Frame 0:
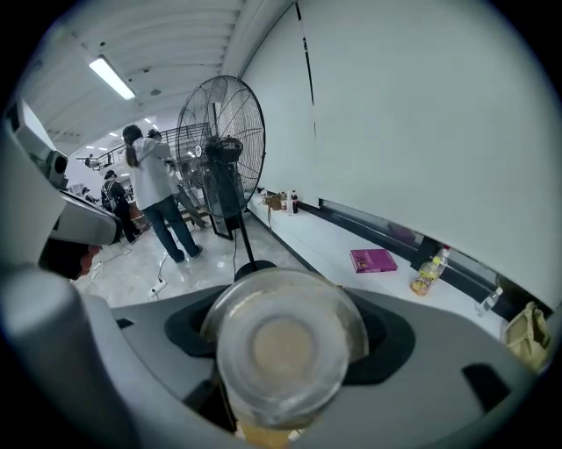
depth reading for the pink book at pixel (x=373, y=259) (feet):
2.1
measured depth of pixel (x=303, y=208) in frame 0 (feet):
4.5
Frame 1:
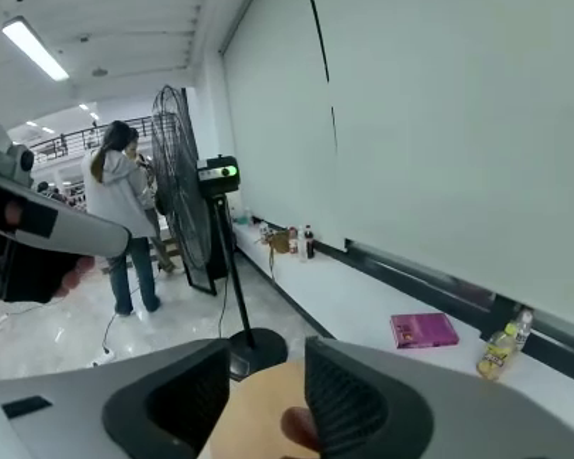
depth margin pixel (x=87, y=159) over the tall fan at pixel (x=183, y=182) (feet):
1.1
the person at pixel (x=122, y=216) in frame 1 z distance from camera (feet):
4.1
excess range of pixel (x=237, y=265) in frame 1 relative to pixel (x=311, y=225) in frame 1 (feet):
3.0
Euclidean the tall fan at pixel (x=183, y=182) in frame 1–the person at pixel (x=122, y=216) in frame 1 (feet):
2.9
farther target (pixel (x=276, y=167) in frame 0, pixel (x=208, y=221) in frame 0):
pixel (x=208, y=221) in frame 0
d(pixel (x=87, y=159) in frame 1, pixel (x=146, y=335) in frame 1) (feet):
4.5
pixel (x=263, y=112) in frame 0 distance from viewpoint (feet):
4.3
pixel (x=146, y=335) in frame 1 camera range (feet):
4.3
